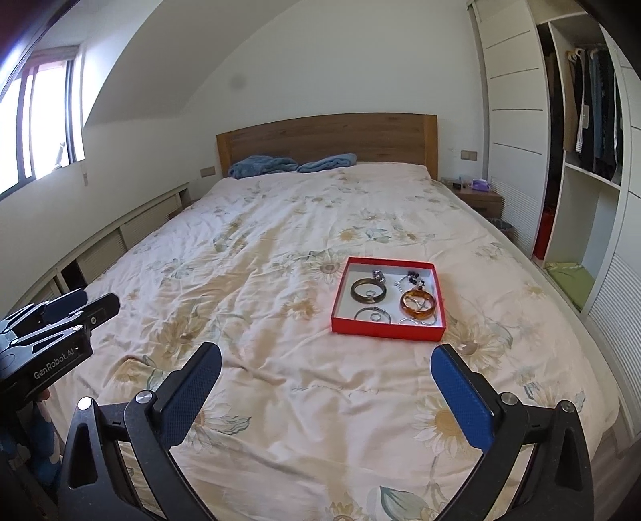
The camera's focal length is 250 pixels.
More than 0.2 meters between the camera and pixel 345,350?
yes

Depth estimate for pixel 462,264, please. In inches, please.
22 inches

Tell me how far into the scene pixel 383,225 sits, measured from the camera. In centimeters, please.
83 centimeters

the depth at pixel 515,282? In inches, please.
18 inches

